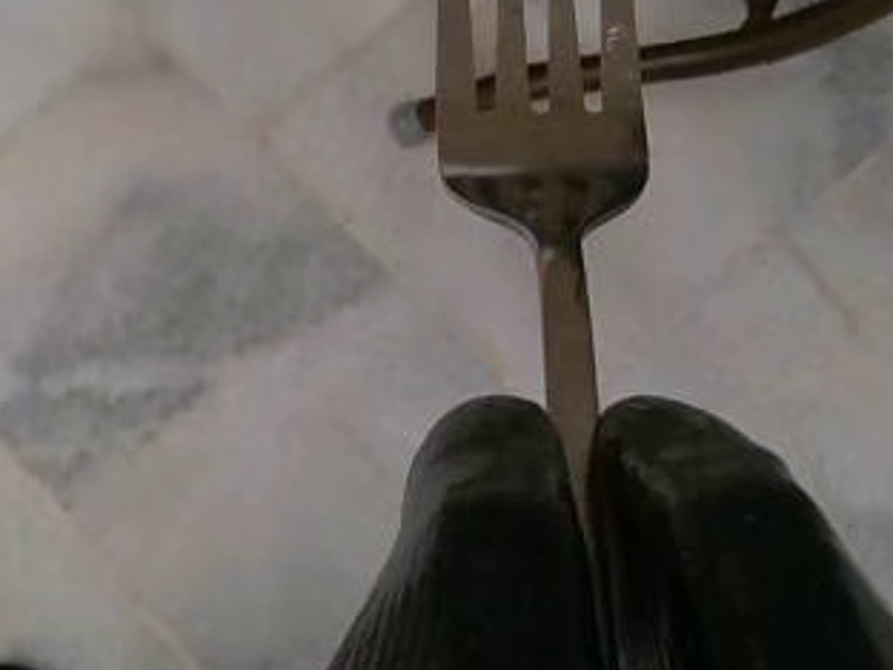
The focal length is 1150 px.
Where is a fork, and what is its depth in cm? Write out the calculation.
Position in the image: (550, 164)
Endpoints: (446, 181), (646, 170)
Size in pixels = √((646 − 446)² + (181 − 170)²) = 200 px
True size ≈ 2.2 cm
Depth = focal length × true size ÷ size in pixels = 1150 × 2.2 ÷ 200 = 12.7 cm
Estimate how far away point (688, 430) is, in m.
0.09
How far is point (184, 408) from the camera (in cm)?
70.1
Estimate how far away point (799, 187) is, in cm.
71.9
